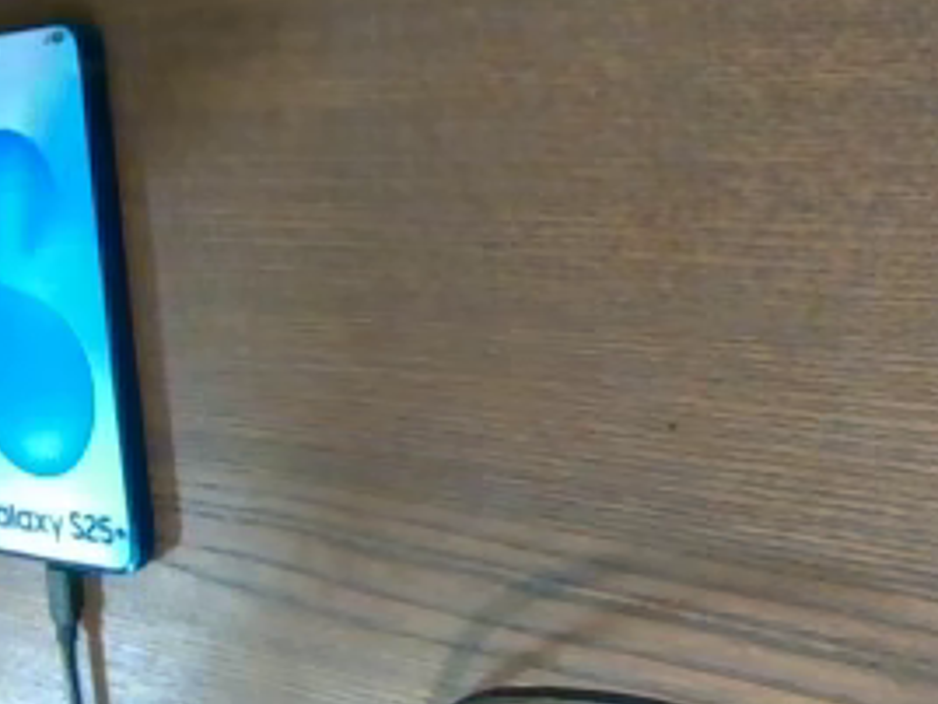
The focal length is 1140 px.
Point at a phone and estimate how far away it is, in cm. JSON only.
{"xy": [12, 89], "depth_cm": 32.3}
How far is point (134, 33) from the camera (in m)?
0.311
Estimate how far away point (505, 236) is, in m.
0.268
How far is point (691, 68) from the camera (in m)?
0.241
